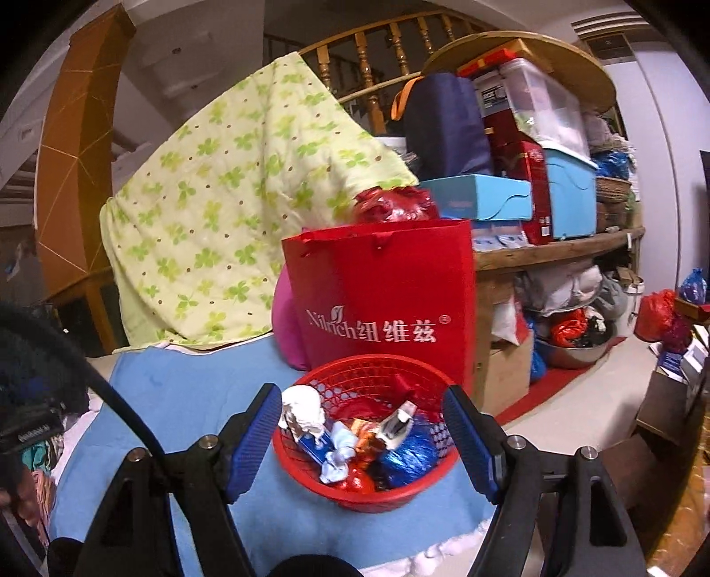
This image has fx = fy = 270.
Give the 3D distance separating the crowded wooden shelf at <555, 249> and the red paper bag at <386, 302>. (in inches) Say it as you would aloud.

twenty-six inches

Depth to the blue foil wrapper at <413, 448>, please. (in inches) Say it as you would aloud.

eleven inches

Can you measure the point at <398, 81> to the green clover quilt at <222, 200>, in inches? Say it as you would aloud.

forty-seven inches

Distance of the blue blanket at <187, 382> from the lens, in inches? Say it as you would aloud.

twenty-seven inches

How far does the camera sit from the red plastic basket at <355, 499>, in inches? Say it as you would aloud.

eight inches

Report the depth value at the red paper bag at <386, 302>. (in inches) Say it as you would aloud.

sixteen inches

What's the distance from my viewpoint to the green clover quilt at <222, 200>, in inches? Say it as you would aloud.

forty-one inches

